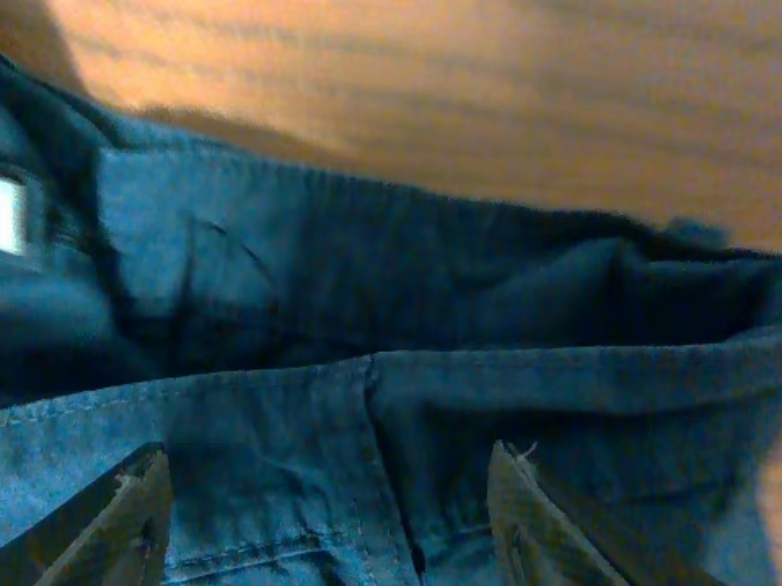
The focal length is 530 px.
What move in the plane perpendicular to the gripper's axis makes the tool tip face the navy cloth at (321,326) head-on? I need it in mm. left 1, up 5
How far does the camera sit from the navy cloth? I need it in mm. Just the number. 138
